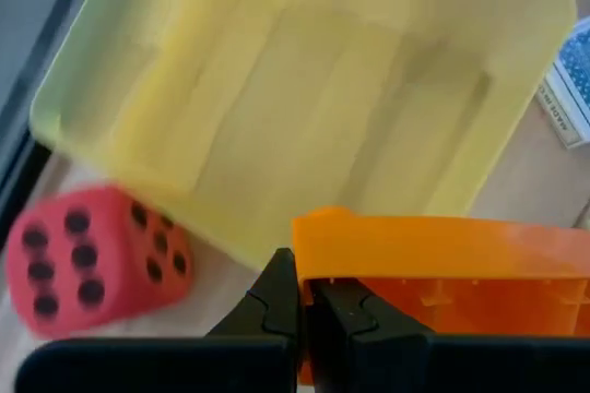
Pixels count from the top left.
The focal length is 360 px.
| the red dice at (101, 258) depth | 7.4 inches. |
| the yellow bin at (260, 109) distance to camera | 10.2 inches. |
| width of the red dice at (101, 258) in scene | 2.9 inches. |
